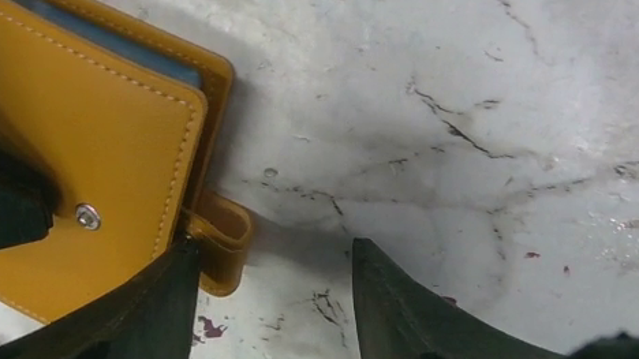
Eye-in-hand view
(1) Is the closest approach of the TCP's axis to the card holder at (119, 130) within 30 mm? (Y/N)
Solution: N
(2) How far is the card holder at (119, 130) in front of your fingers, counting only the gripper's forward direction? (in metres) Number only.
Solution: 0.014
